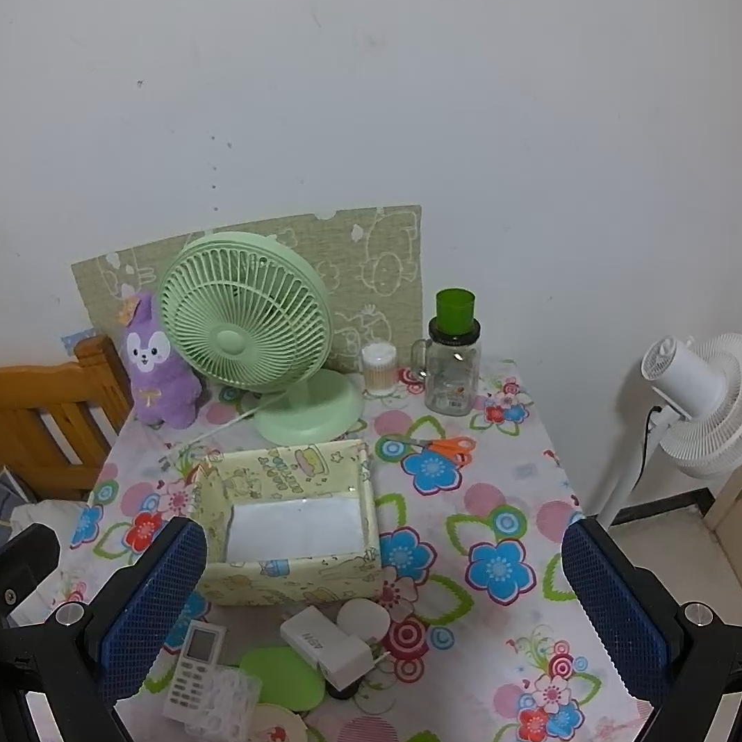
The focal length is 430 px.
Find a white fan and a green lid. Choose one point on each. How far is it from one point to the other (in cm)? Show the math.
White fan: at (717, 385), depth ~ 59.7 cm
Green lid: at (454, 301), depth ~ 54.8 cm
Difference in the image plane ~ 51.5 cm
Depth difference = 59.7 - 54.8 = 4.9 cm
Distance = sqrt(difference in the image plane**2 + depth difference**2) = sqrt(51.5**2 + 4.9**2) = 51.7 cm
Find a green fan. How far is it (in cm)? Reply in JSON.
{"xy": [242, 304], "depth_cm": 42.0}
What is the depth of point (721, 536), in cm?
108.6
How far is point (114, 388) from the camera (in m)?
0.69
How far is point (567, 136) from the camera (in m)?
0.51
